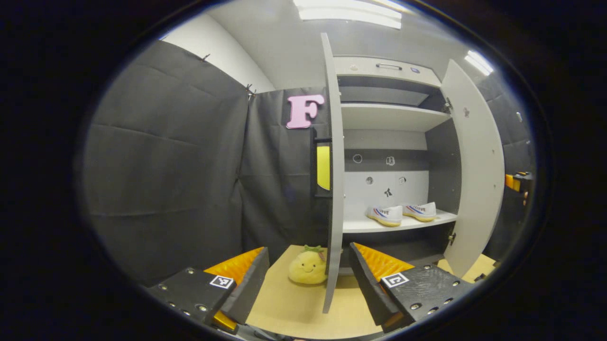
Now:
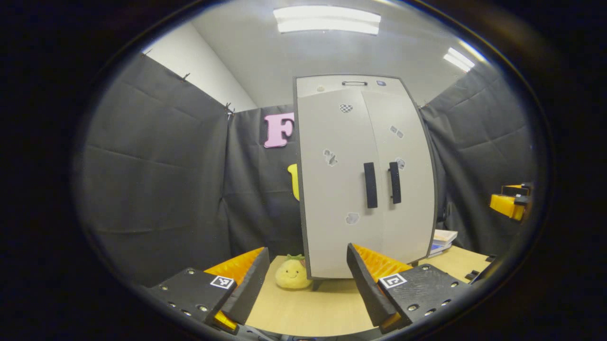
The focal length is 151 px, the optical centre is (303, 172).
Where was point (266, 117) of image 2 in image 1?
[290, 98]
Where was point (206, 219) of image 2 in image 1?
[218, 201]
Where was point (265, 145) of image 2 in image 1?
[288, 126]
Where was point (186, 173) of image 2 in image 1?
[200, 152]
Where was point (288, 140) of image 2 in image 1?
[312, 122]
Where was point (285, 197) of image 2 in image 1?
[305, 181]
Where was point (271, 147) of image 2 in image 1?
[294, 128]
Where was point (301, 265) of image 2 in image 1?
[319, 259]
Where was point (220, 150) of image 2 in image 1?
[239, 130]
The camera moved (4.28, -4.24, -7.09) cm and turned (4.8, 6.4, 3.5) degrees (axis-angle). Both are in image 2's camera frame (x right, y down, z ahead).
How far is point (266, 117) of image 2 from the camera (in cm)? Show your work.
Same point in image 1: (290, 98)
Lens distortion: too large to triangulate
Estimated depth ≈ 121.0 cm
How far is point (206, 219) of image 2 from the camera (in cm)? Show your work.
Same point in image 1: (218, 201)
Lens distortion: too large to triangulate
Estimated depth ≈ 79.9 cm
